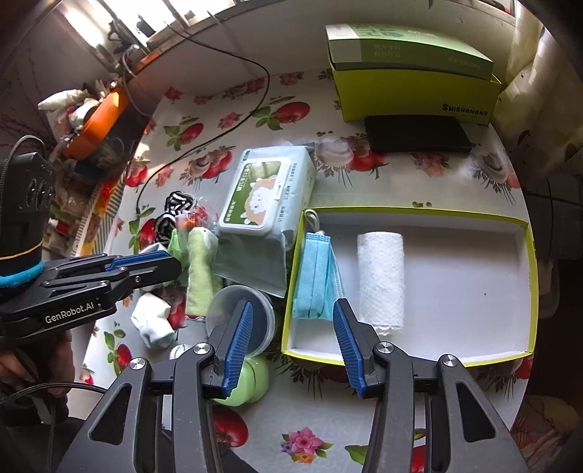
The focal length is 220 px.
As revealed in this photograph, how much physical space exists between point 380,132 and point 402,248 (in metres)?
0.182

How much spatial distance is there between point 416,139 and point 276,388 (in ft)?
1.216

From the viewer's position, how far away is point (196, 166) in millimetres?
382

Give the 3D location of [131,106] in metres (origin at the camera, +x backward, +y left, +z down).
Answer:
(-0.441, 0.478, -0.421)

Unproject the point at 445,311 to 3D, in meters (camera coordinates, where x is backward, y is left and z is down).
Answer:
(-0.186, -0.161, 0.067)

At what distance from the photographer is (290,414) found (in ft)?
0.663

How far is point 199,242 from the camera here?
0.246m

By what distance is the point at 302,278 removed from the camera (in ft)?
0.692

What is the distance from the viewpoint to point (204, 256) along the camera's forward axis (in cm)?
24.3

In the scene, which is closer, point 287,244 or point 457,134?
point 287,244

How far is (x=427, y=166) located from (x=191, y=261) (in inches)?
12.73

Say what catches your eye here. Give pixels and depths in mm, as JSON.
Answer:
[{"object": "black phone", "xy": [415, 135], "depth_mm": 257}, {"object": "rolled white towel", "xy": [381, 277], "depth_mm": 198}, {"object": "blue face mask", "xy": [313, 273], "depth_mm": 211}, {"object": "yellow-rimmed white tray", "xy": [474, 284], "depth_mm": 182}, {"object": "green-yellow box", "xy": [412, 76], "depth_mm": 205}]

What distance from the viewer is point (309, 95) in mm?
363

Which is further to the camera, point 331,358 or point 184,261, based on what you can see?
point 184,261

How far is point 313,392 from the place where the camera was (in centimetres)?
20.5

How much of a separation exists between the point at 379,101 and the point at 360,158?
0.102m

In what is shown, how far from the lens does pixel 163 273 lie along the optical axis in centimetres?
14.9

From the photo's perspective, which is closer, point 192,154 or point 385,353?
point 385,353
